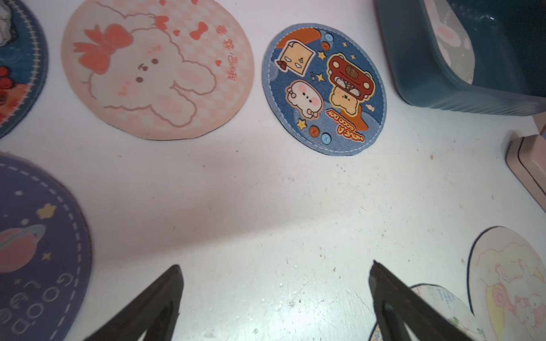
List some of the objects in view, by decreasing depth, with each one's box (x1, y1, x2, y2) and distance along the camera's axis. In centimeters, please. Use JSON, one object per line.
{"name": "blue round coaster", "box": [262, 24, 386, 156], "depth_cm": 25.0}
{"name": "cream round coaster", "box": [370, 284, 486, 341], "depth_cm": 23.1}
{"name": "pink round coaster", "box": [61, 0, 254, 140], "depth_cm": 19.5}

